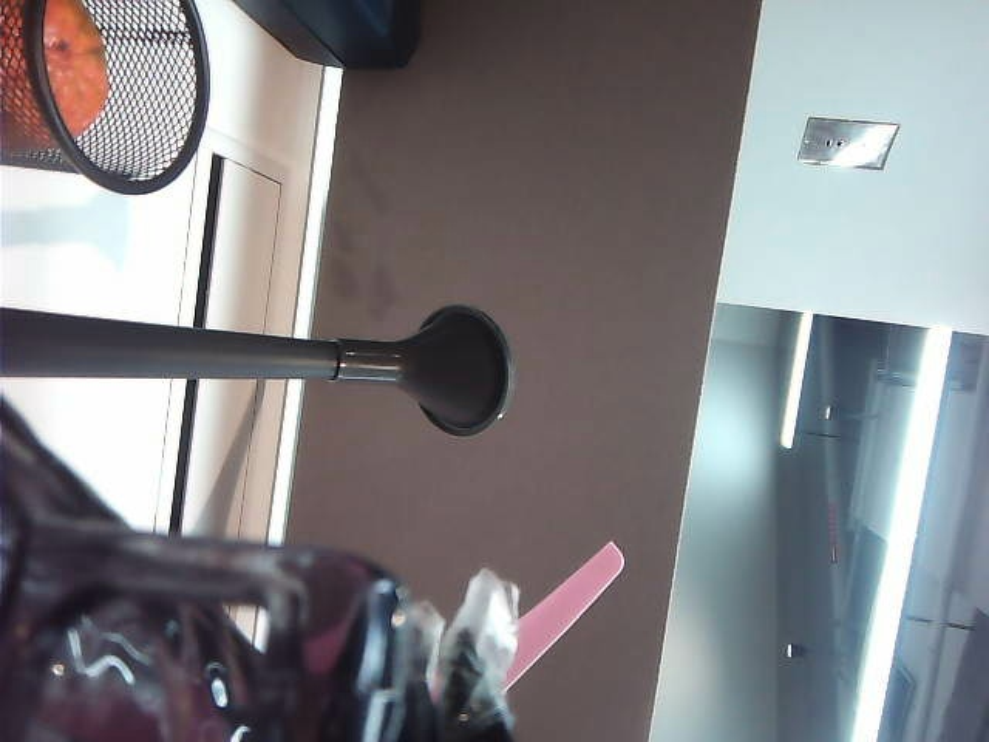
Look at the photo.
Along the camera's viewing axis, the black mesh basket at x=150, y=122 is 28.9cm out.
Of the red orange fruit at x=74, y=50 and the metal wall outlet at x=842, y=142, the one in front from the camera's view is the red orange fruit.
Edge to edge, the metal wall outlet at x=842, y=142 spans 10.9cm.
